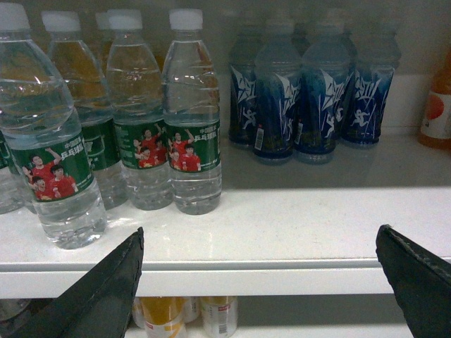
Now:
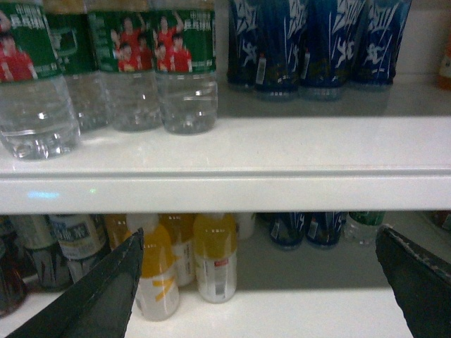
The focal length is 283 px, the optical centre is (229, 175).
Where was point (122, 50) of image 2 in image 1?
[142, 152]
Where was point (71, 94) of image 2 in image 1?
[98, 182]
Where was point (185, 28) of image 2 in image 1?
[195, 140]
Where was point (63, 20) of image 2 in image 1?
[94, 129]
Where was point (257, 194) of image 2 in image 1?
[254, 280]
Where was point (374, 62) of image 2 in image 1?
[361, 124]
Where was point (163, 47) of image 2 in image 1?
[176, 152]
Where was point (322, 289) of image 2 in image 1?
[314, 325]
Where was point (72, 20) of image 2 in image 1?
[101, 127]
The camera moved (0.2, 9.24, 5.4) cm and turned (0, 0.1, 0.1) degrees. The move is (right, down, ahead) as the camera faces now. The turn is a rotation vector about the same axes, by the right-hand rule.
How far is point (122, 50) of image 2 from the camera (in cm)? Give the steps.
Match in image 1: (142, 152)
Lens distortion: small
Corrected for the turn = (142, 152) rotated by (0, -0.1, -0.1) degrees = (141, 152)
Shift in y = 152 - 50 = 102 px
Pixels from centre = 152 - 175 = -23 px
Depth = (focal length * move down - pixels from centre * move ahead) / shift = (283 * 9.24 - (-23) * 5.4) / 102 = (2614.92 - (-124.2)) / 102 = 2739.12 / 102 = 26.9 cm
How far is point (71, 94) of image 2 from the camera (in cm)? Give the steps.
Match in image 1: (98, 182)
Lens distortion: small
Corrected for the turn = (98, 182) rotated by (0, -0.1, -0.1) degrees = (97, 182)
Shift in y = 182 - 94 = 88 px
Pixels from centre = 182 - 175 = 7 px
Depth = (focal length * move down - pixels from centre * move ahead) / shift = (283 * 9.24 - 7 * 5.4) / 88 = (2614.92 - 37.8) / 88 = 2577.12 / 88 = 29.3 cm
